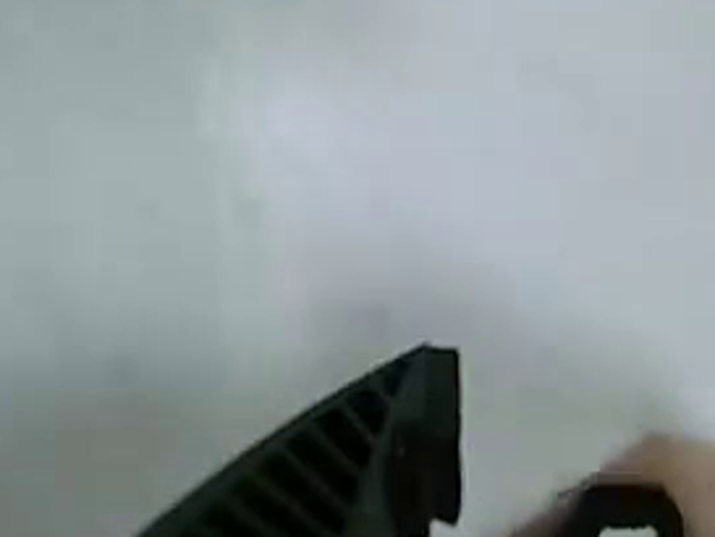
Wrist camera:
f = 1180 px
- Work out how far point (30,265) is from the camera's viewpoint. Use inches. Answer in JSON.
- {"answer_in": 8.1}
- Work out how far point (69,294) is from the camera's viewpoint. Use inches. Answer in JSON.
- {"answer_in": 8.2}
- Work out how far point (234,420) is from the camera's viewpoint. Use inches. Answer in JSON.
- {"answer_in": 8.5}
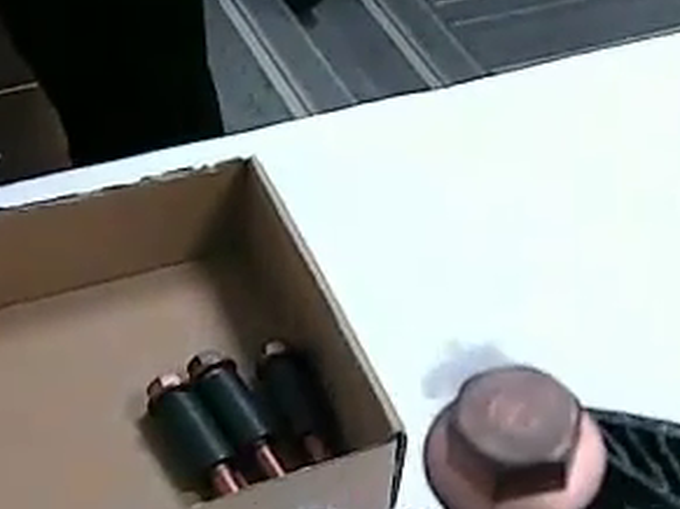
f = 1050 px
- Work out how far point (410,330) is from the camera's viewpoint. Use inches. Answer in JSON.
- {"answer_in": 17.8}
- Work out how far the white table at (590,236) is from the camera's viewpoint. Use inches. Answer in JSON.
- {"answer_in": 19.5}
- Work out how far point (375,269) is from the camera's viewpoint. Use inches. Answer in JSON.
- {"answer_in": 18.7}
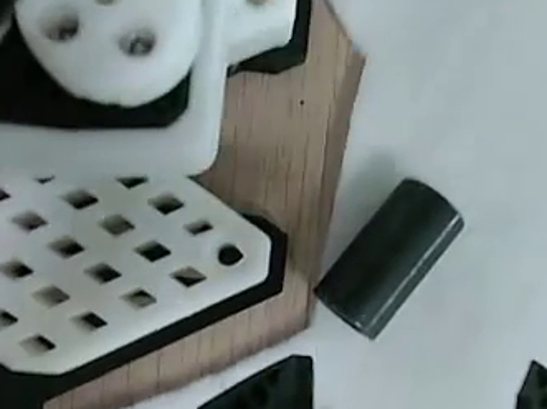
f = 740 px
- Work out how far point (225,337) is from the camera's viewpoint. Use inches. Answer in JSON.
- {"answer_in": 6.8}
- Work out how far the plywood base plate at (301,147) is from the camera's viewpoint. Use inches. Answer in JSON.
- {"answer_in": 7.1}
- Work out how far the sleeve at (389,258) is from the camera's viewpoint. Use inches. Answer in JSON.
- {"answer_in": 6.3}
